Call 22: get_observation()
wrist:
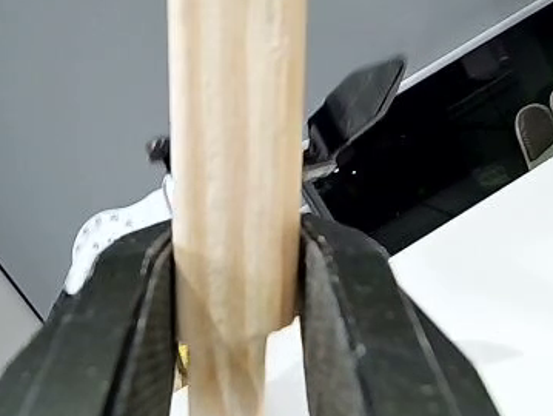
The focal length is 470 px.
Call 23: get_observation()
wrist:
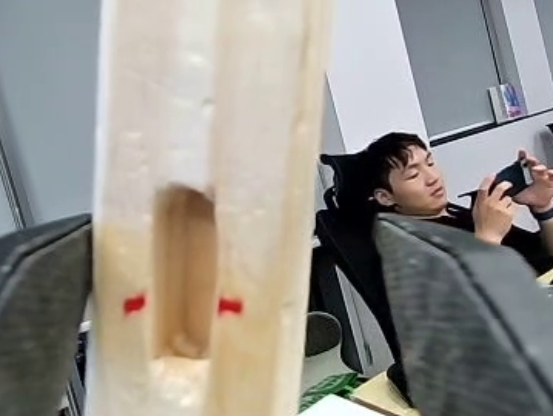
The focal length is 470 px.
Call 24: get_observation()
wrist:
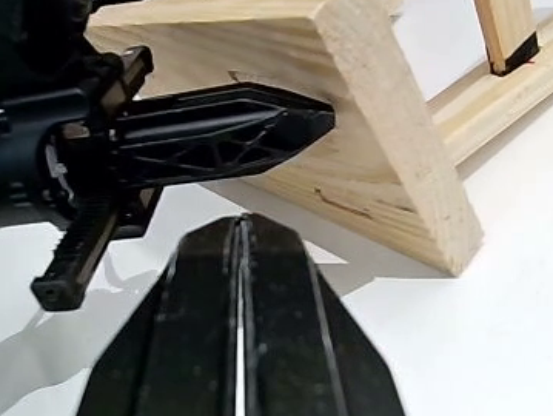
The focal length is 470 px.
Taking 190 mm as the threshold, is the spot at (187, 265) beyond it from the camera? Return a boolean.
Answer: false
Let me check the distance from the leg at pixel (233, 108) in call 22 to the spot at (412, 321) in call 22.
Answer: Around 43 mm, point to point.
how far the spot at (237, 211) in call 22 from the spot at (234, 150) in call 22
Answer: 11 mm or so.
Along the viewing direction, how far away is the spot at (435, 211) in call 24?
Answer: It's roughly 200 mm from the lens.
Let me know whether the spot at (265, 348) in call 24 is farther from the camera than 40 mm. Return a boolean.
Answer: true
